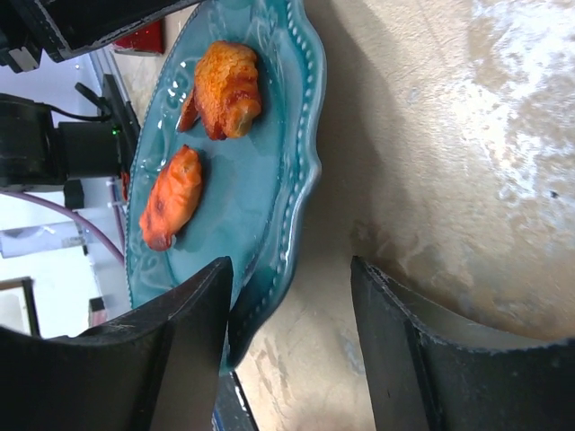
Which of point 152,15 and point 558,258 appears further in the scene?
point 152,15

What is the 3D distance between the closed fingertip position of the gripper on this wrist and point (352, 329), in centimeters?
4.4

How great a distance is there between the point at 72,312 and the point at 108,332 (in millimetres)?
2171

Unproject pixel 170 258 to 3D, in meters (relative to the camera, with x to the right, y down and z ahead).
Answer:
(-0.083, 0.025, 0.235)

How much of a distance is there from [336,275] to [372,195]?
44 millimetres

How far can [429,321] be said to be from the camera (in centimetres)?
7.9

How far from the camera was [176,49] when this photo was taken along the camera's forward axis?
0.223m

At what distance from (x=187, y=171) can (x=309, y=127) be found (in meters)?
0.107

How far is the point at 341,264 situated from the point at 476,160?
0.244 ft

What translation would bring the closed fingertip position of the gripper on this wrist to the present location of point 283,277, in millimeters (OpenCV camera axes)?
(-2, 0, -35)

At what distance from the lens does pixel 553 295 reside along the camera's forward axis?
9.6 cm

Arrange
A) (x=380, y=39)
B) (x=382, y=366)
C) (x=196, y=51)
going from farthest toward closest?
(x=196, y=51), (x=380, y=39), (x=382, y=366)

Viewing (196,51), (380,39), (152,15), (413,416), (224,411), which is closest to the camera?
(413,416)

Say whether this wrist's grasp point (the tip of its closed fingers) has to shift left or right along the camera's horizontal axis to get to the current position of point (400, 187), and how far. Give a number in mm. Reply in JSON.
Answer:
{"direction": "right", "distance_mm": 40}

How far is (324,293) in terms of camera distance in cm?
17.4

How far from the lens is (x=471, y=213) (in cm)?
11.1

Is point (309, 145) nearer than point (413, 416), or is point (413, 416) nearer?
point (413, 416)

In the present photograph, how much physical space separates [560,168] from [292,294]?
139mm

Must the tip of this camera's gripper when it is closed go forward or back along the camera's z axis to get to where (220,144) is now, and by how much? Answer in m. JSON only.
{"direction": "forward", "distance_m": 0.050}

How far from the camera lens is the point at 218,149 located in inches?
7.93

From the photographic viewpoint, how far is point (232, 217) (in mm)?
189

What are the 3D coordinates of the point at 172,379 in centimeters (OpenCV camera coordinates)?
(-2.7, 3.6, 7.9)

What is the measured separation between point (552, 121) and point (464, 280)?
0.174ft

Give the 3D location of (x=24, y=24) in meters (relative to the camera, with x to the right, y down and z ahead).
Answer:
(-0.115, -0.084, 0.149)

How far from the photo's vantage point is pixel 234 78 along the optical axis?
0.151m

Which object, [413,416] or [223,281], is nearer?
[413,416]

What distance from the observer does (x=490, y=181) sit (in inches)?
4.12
